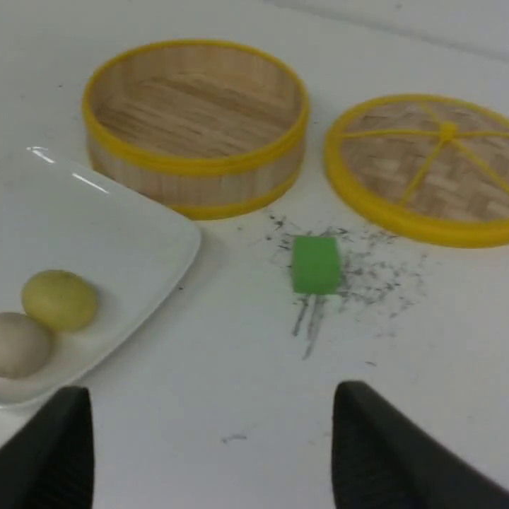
Toward the woven lid, the green cube seen at <316, 265> must move in the image in this vertical direction: up.
Answer: to be horizontally centred in the photo, the woven lid moves left.
The way the green cube seen at <316, 265> must go, vertically in the frame, to land at the steamer basket seen at <195, 167> is up.
The green cube seen at <316, 265> reaches the plate seen at <17, 205> after moving, by the camera's directions, 25.9cm to the left, 5.6cm up and 10.0cm forward.
With respect to the steamer basket seen at <195, 167>, the plate seen at <17, 205> is positioned to the left in the frame.
